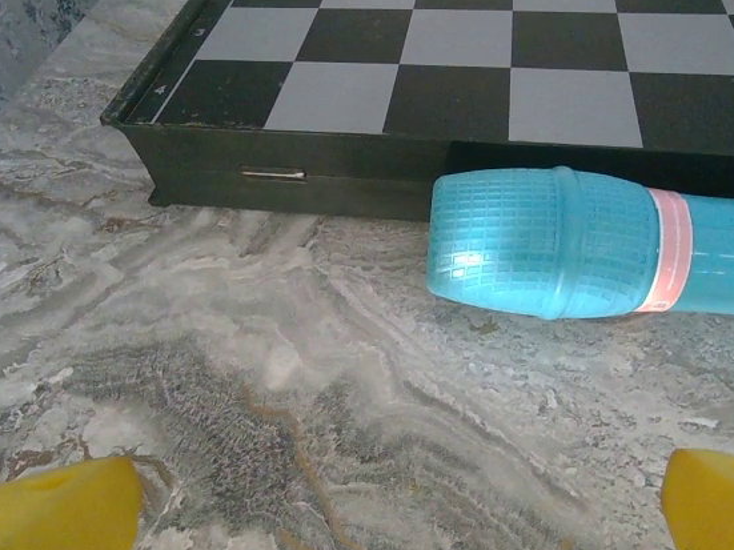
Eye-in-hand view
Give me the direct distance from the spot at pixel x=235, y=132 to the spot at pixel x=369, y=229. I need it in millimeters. 58 millimeters
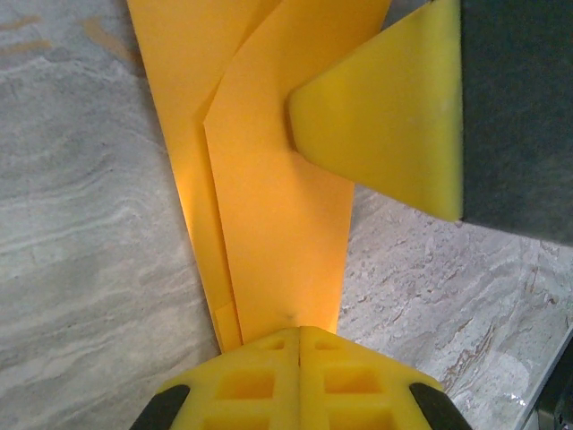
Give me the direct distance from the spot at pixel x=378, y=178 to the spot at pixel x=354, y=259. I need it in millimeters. 45 millimeters
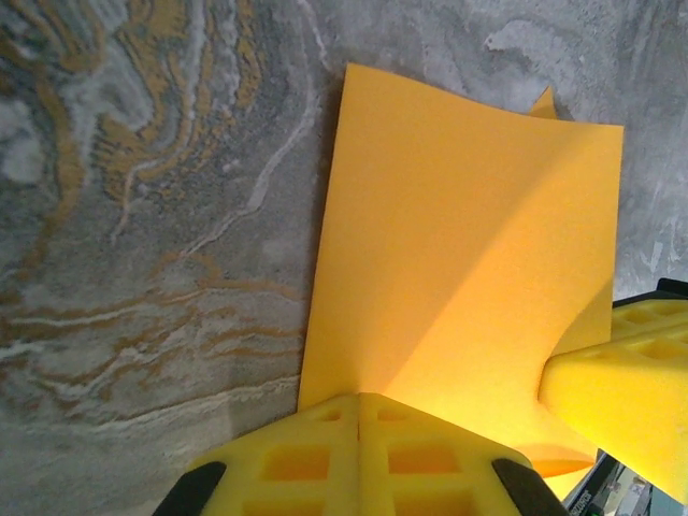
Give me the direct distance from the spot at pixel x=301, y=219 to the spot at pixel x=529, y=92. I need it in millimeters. 74 millimeters
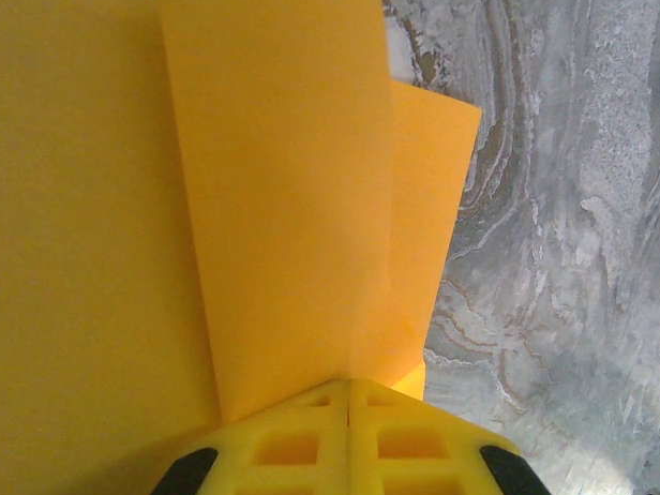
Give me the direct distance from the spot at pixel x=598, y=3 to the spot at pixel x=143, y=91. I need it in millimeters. 128 millimeters
